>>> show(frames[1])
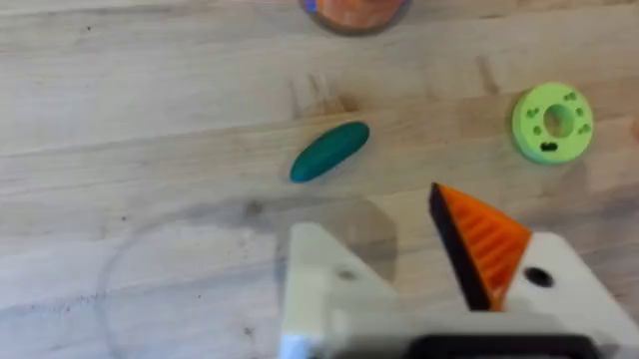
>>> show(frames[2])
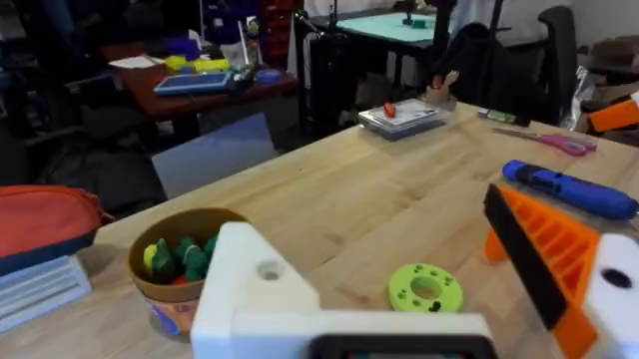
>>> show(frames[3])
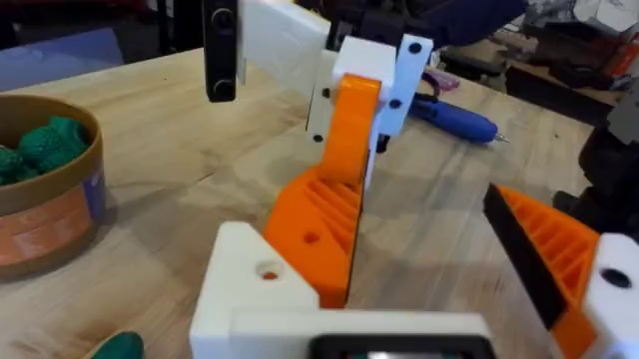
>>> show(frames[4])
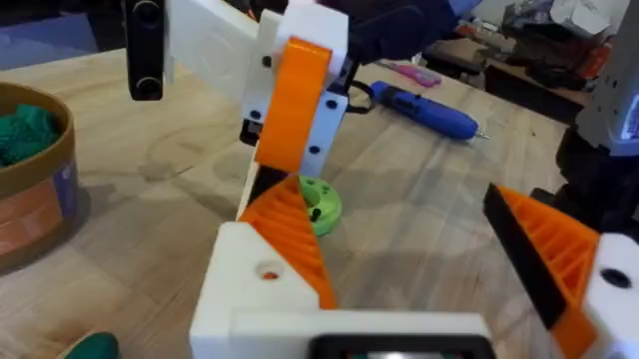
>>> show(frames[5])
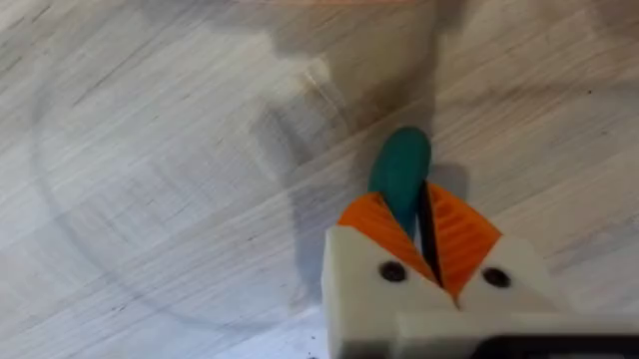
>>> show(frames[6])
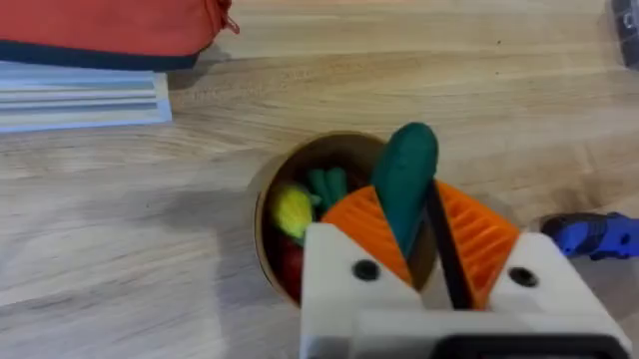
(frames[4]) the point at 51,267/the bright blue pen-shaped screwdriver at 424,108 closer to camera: The point at 51,267
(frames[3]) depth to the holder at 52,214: 26.8 cm
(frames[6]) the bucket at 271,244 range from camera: 27.3 cm
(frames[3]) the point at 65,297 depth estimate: 28.5 cm
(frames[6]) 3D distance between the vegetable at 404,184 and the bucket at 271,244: 13.0 cm
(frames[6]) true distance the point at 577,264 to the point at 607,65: 30.8 cm
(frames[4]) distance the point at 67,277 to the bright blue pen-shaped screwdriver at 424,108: 56.3 cm
